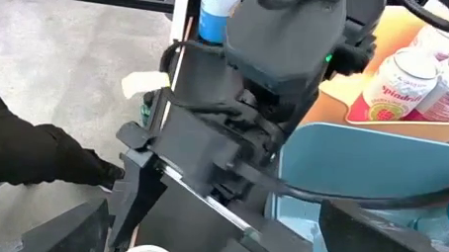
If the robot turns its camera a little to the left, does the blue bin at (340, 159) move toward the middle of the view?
no
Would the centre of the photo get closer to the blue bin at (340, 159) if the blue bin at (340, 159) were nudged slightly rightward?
no
